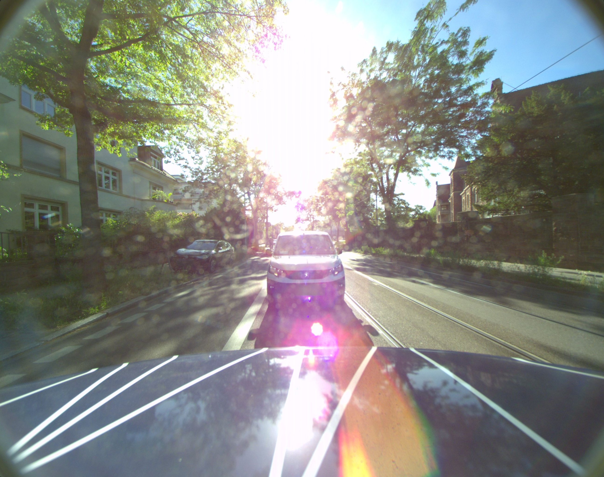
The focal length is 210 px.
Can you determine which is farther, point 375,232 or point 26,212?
point 375,232

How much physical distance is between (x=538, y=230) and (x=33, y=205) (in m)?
24.1

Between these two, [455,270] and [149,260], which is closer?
[455,270]

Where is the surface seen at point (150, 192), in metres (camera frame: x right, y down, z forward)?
(-14.41, -4.59, 20.03)

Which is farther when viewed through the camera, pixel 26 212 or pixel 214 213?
pixel 214 213

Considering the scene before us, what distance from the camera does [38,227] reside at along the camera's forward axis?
36.7 feet

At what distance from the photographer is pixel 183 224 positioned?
847 inches

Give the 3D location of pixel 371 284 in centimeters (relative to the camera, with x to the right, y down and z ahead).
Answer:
(237, 154, 741)

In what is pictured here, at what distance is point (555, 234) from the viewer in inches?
328

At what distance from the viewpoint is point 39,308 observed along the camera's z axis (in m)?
4.74

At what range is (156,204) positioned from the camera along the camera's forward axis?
19.1m

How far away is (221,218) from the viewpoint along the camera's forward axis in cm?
2703

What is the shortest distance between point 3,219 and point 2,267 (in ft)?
21.6

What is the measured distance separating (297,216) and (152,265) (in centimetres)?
6506

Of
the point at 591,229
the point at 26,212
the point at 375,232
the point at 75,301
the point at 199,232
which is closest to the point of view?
the point at 75,301

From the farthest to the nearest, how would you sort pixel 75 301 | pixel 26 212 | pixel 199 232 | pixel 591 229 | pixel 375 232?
pixel 375 232
pixel 199 232
pixel 26 212
pixel 591 229
pixel 75 301

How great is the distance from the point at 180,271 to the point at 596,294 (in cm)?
1328

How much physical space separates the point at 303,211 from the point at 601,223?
72251mm

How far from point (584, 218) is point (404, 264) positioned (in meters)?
6.88

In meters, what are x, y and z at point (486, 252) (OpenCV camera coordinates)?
(9.91, 0.62, 11.49)

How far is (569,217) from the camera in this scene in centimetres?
786

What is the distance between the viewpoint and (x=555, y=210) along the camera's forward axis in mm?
8274

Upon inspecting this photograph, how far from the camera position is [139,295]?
20.0 ft
